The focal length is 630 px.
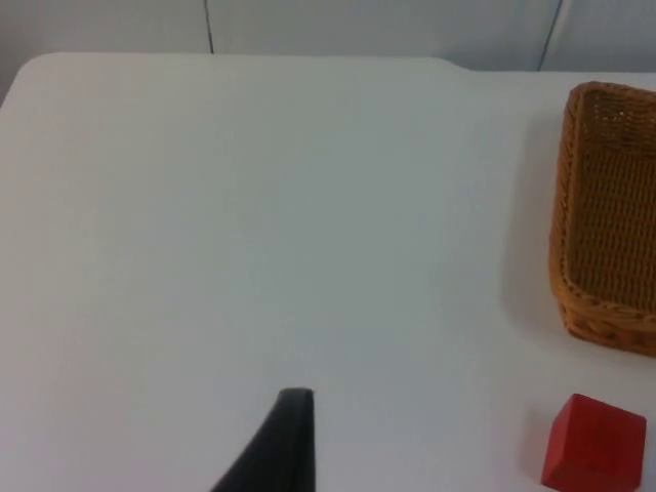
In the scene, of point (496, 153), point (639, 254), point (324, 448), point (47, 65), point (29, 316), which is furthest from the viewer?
point (47, 65)

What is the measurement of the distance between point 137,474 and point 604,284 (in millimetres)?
395

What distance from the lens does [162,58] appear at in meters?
0.733

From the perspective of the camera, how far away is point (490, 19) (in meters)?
0.724

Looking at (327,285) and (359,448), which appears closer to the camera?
(359,448)

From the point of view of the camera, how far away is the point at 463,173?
0.628m

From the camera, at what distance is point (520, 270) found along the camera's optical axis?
1.809ft

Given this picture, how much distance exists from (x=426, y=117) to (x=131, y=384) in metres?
0.412

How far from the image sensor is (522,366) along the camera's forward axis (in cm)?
49.0

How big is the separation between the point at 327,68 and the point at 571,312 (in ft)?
1.344

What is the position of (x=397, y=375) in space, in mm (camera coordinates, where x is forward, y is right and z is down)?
(481, 50, 90)

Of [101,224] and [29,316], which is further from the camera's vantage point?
[101,224]

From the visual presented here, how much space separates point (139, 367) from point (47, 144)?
28.6cm

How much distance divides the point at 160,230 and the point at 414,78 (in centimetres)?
34.9

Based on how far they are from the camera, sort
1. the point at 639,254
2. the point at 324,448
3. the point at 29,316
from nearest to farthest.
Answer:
the point at 324,448, the point at 29,316, the point at 639,254

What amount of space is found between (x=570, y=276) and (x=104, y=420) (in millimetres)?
353

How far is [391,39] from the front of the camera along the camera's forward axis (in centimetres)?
73.8

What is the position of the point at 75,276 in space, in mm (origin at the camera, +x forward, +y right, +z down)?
(528, -214, 15)

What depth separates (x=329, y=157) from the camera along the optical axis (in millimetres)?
636

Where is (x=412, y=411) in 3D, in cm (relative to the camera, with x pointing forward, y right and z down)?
(46.2, 5.9, 11.3)

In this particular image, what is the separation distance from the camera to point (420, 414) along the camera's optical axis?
1.513 ft

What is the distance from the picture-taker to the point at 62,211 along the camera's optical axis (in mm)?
573

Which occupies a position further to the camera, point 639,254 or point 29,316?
point 639,254
